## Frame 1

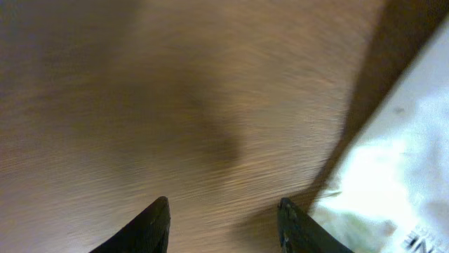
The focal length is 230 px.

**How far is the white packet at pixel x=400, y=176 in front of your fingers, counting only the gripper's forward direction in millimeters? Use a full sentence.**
Measured along the approach axis, the fingertips are short of the white packet at pixel x=400, y=176 by 29 millimeters.

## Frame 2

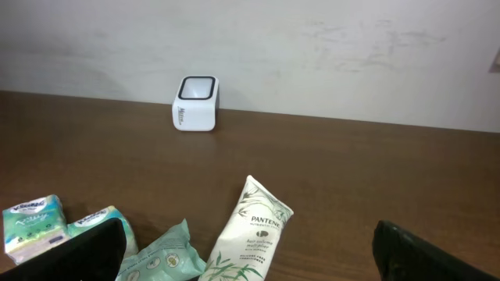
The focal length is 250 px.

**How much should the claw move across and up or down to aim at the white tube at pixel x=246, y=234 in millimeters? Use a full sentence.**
In its own frame, the gripper should go toward the white tube at pixel x=246, y=234 by 3 millimeters to the left and 130 millimeters down.

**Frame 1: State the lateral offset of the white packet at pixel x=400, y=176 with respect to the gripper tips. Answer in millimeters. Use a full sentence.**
In the left-right direction, the white packet at pixel x=400, y=176 is displaced from the claw by 96 millimeters to the right.

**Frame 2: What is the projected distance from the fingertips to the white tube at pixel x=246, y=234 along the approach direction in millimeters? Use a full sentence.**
The gripper's remaining advance to be level with the white tube at pixel x=246, y=234 is 128 millimeters.

